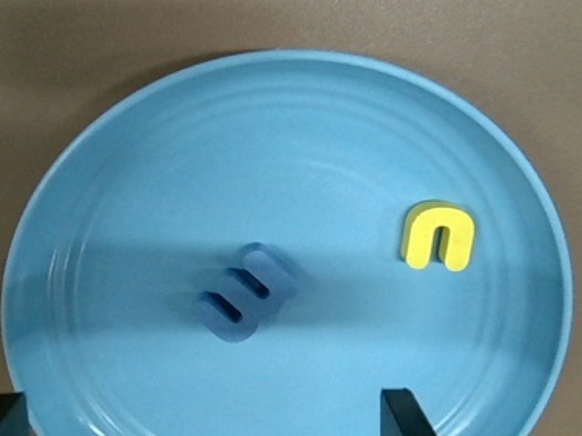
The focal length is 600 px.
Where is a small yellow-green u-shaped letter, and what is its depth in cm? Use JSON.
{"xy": [434, 216], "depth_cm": 20.9}
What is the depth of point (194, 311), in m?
0.219
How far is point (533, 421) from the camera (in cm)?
21.5
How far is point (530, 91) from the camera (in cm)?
20.8
